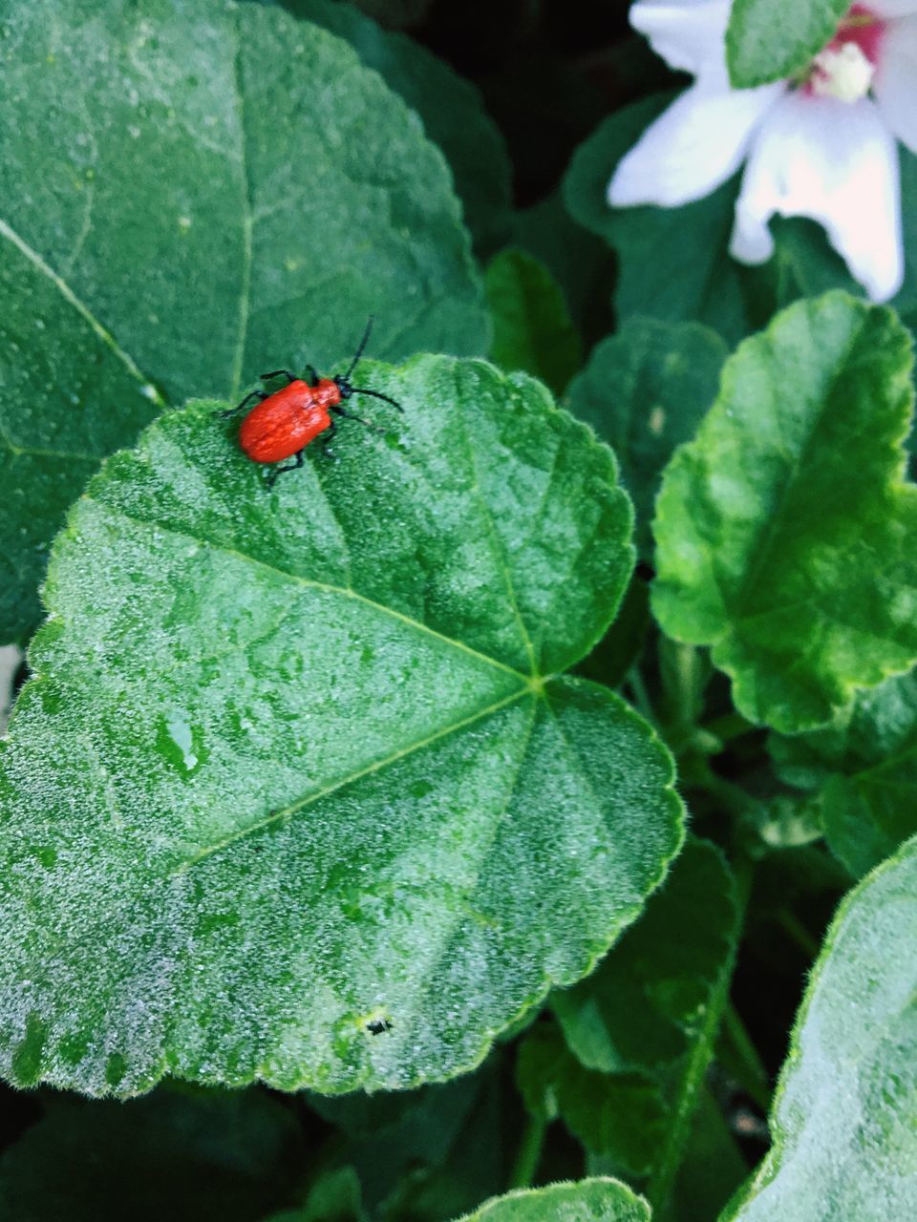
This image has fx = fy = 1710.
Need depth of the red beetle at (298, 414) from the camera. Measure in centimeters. 10.1 centimeters from the camera.
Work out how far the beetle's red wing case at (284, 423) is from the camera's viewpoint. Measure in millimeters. That's 99 millimeters.
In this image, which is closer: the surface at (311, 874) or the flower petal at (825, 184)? That's the surface at (311, 874).
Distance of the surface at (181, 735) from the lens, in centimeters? Looks like 9.8 centimeters.
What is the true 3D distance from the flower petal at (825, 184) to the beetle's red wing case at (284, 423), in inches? About 1.9 inches apart.
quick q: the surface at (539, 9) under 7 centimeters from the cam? No.
